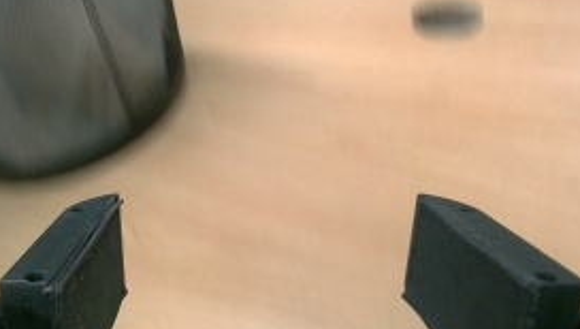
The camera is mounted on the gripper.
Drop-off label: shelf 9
### Checking: how far is the spot at (30, 54) from my camera right now in inches? No need to be exact.
9 in

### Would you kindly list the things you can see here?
I can see two gripper jaws, a mesh container, a small blurred object and a pale tan surface.

### Is the bin at (22, 56) more in the foreground than the spot at (495, 295)?
no

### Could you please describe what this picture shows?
It is a slightly blurry view past two gripper jaws onto a light wooden-looking surface, with a mesh container at the upper left and a small blurred object at the upper right.

### How much distance separates the camera from the spot at (105, 9) in inches? No need to be exact.
10 in

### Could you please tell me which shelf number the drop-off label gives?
Shelf 9.

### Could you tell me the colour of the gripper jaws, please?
The gripper jaws are black or very dark grey.

